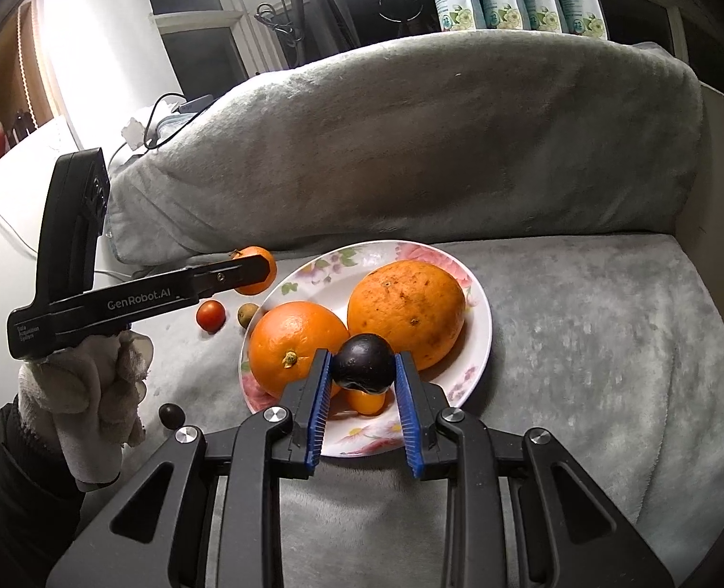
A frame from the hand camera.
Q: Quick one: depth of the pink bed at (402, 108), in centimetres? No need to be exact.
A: not in the image
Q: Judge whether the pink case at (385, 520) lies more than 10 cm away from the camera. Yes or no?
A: no pink case visible
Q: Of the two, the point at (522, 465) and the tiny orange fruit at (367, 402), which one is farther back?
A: the tiny orange fruit at (367, 402)
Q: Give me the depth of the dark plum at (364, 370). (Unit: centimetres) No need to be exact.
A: about 11 cm
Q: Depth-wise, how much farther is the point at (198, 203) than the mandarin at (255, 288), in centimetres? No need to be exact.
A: about 11 cm
